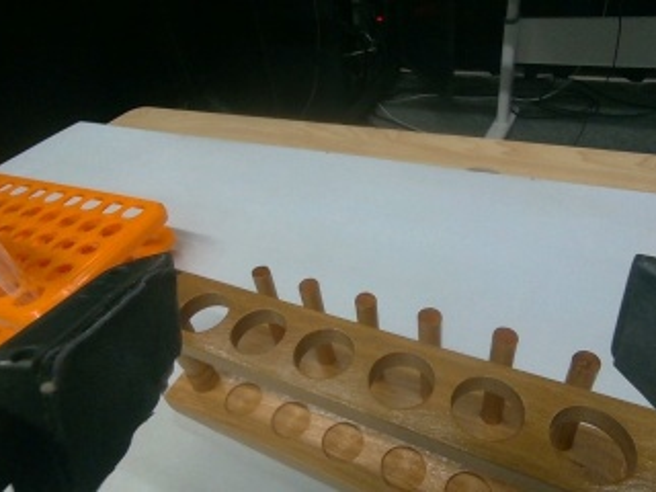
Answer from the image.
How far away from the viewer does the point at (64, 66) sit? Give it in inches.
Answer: 51.2 in
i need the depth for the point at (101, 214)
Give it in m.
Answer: 0.342 m
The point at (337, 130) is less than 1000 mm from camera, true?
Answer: Yes
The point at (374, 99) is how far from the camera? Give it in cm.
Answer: 196.4 cm
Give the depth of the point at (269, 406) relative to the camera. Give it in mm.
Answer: 232 mm
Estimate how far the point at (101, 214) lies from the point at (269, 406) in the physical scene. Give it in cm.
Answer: 20.7 cm
